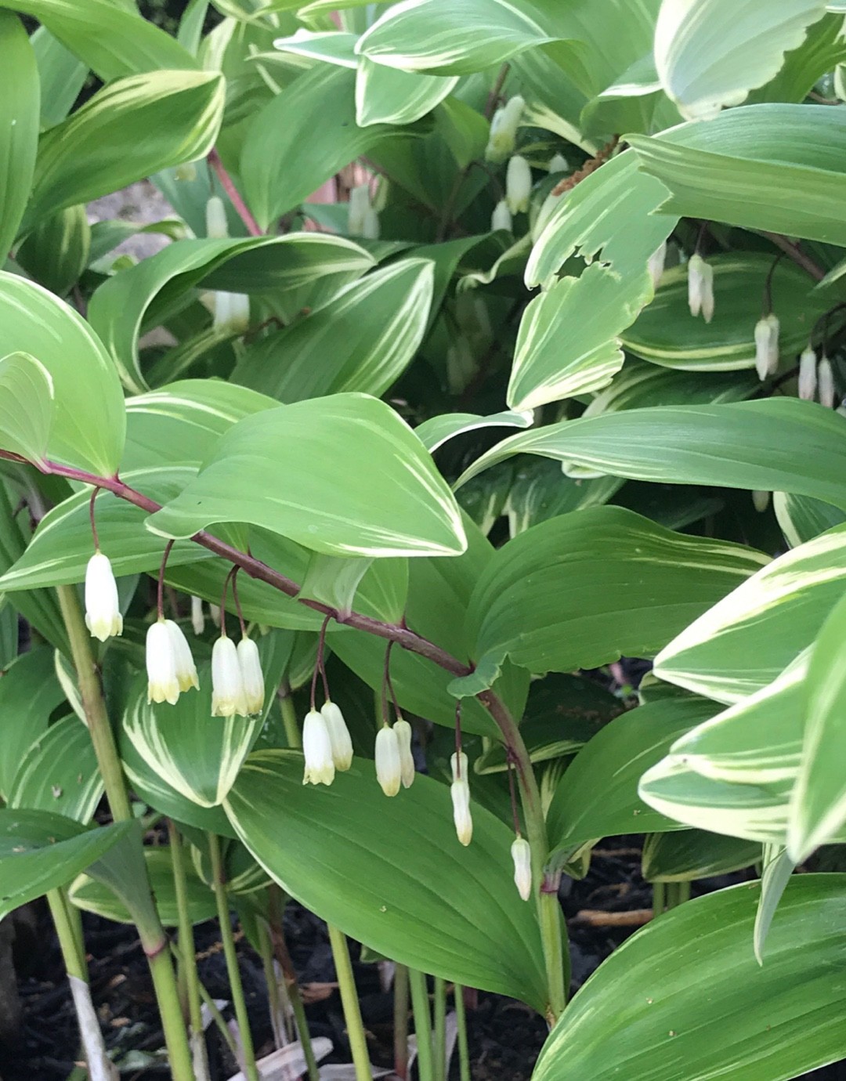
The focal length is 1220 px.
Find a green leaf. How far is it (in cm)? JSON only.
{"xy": [384, 875], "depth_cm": 30.2}
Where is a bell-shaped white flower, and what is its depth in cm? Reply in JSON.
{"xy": [461, 799], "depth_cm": 28.4}
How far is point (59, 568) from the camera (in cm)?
26.1
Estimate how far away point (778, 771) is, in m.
0.18
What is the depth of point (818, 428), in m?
0.26
